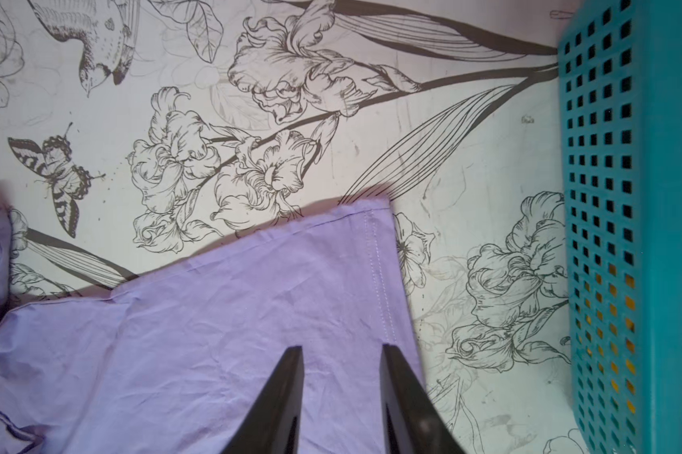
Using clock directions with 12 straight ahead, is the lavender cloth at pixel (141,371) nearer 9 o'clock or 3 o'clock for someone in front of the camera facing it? 3 o'clock
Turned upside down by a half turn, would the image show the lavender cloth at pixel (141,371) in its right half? yes
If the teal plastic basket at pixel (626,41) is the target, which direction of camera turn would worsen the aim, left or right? left
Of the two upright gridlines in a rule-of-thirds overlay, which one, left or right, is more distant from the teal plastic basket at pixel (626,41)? left
